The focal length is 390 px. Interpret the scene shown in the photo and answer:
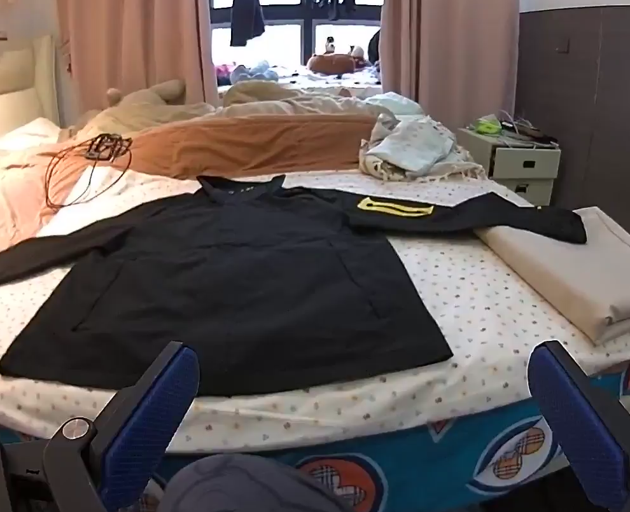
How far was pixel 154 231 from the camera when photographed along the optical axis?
0.782 m

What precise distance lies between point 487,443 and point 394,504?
160 millimetres

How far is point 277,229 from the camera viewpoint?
77.8 cm

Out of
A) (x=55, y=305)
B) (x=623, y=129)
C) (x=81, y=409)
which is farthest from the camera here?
(x=623, y=129)

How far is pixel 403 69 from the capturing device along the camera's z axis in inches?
70.38

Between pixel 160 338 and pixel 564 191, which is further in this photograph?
pixel 564 191

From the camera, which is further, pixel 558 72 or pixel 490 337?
pixel 558 72

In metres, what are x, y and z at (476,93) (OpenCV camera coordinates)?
(0.877, -0.897, 1.894)

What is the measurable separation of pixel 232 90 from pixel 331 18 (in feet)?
4.357

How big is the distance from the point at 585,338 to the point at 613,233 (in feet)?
1.120

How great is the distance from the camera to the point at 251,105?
4.242ft

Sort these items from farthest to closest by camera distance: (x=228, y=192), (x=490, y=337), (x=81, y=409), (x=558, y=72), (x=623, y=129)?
(x=558, y=72) → (x=623, y=129) → (x=228, y=192) → (x=490, y=337) → (x=81, y=409)

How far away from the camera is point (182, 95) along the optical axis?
1.843m

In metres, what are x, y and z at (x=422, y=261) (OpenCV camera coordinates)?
(0.177, 0.010, 0.632)

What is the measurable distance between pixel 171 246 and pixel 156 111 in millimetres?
1065

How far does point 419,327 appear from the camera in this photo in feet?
1.510

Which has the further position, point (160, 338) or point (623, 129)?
point (623, 129)

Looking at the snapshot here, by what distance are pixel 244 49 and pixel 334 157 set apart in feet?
5.659

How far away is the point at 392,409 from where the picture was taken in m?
0.399

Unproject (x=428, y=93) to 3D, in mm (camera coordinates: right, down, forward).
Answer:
(577, -843, 1854)

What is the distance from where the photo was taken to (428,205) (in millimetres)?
857

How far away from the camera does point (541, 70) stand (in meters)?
1.697

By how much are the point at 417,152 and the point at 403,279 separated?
678 millimetres
